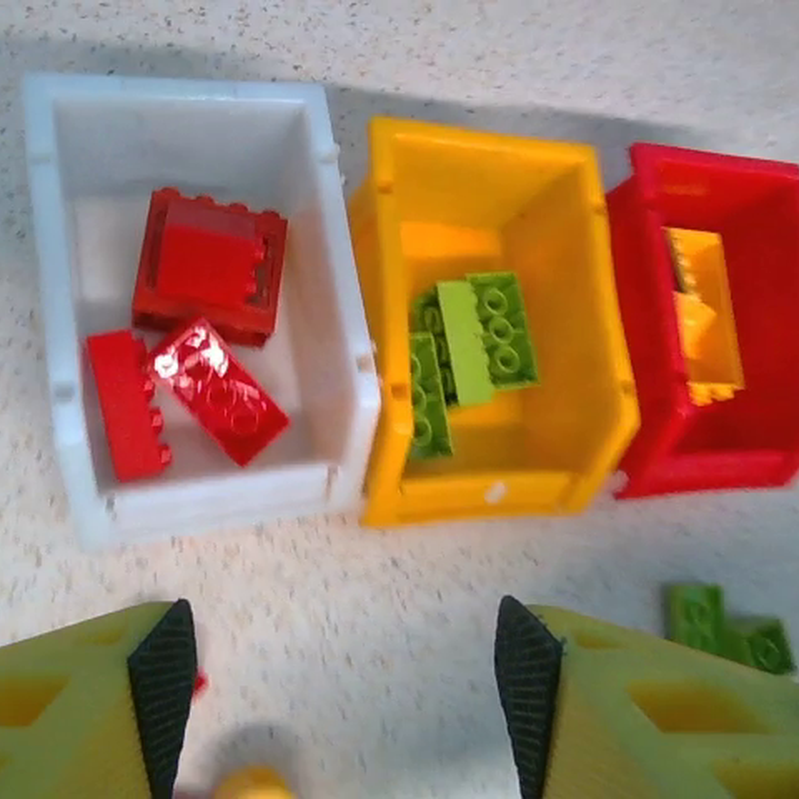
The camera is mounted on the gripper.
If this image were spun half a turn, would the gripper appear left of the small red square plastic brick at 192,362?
Yes.
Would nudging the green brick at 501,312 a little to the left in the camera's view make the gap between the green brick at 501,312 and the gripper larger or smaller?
Smaller.
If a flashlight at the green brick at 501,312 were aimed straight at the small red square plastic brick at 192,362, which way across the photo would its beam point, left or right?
Left.
